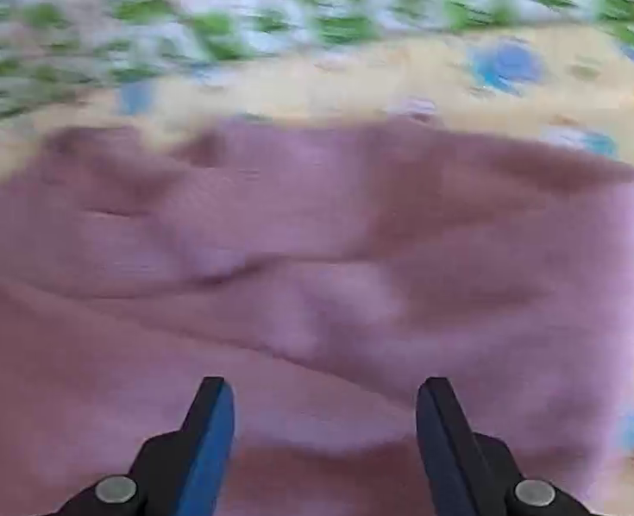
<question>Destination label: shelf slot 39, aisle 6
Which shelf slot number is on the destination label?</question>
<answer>The label says shelf slot 39.</answer>
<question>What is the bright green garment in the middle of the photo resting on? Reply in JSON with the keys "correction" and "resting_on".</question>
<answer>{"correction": "The garment is dusty pink, not bright green.", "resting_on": "a pale yellow printed sheet"}</answer>
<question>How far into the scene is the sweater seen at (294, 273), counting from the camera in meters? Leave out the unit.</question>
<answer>0.220</answer>
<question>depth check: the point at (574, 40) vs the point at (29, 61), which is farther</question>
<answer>point at (29, 61)</answer>
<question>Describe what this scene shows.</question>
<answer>A wrinkled, dusty pink garment is spread over a pale yellow sheet with colourful prints. Another fabric with a green and white pattern runs along the top. Two dark gripper fingers with blue sides reach in from the bottom edge.</answer>
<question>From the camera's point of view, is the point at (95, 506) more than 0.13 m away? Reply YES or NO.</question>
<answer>NO</answer>
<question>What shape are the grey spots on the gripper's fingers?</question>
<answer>Round, like small discs.</answer>
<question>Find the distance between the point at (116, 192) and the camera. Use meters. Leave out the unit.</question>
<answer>0.282</answer>
